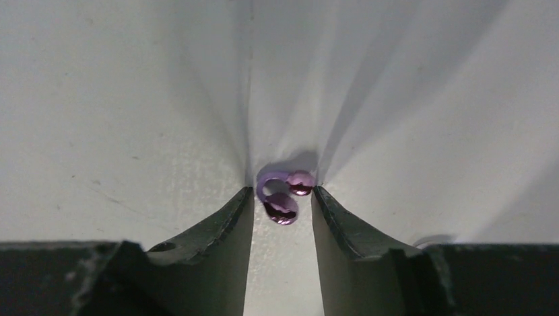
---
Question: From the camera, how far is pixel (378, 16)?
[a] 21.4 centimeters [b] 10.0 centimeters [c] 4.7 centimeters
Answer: b

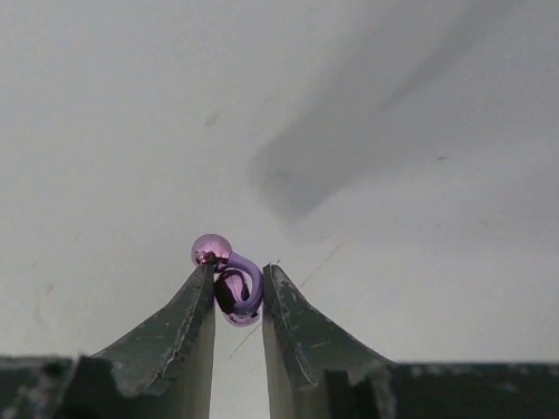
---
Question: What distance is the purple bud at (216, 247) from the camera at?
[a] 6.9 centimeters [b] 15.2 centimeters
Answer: b

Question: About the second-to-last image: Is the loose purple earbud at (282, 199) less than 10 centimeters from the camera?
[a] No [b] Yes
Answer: a

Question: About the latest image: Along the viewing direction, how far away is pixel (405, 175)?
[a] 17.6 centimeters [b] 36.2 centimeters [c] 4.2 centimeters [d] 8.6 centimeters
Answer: a

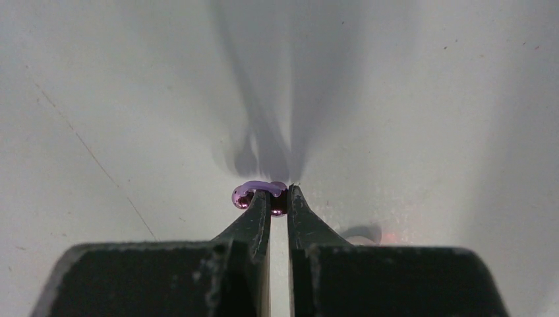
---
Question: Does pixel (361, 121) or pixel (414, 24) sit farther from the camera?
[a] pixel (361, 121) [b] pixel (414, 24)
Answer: a

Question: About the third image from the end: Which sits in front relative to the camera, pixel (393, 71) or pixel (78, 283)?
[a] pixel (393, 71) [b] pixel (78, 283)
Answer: b

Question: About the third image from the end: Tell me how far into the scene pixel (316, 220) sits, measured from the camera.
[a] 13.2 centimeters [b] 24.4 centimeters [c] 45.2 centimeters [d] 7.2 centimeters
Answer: a

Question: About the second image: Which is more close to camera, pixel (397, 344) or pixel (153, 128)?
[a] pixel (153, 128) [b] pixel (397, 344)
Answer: a

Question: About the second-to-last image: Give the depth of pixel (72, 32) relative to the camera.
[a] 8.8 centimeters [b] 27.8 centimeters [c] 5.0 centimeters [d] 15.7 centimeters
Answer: d

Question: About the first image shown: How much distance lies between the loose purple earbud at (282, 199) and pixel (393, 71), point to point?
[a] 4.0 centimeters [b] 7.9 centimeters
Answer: b

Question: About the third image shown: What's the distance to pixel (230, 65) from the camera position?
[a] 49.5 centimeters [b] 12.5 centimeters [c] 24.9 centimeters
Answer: b

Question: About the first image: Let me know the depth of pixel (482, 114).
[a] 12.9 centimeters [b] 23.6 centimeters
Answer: a

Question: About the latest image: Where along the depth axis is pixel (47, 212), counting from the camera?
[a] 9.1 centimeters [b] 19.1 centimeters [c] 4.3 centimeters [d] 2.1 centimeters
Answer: b

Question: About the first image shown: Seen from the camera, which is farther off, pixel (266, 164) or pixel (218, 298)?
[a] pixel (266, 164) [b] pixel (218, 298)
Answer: a

